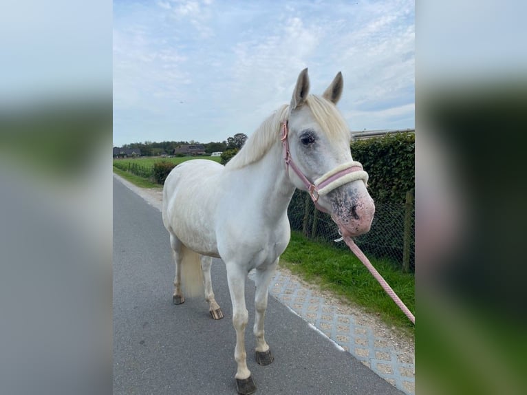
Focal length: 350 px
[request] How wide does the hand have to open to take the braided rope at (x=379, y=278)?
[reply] About 22 millimeters
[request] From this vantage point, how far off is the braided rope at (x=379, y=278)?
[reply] About 1165 millimeters
